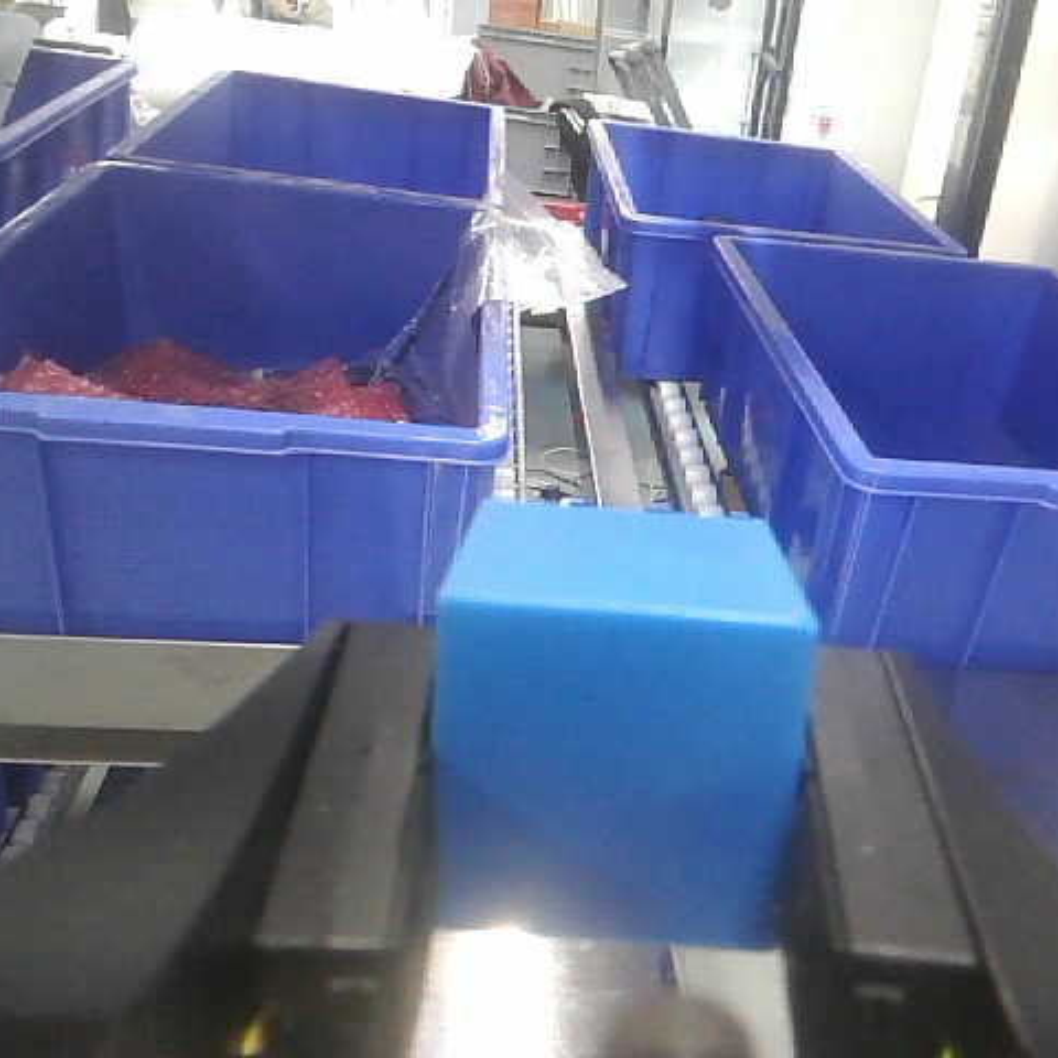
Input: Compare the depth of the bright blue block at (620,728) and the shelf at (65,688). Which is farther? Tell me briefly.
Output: That would be the shelf.
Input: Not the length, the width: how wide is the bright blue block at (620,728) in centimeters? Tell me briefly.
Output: Somewhere near 3.2 cm.
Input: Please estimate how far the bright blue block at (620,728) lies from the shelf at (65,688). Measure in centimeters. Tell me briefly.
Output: Estimated: 60.4 cm.
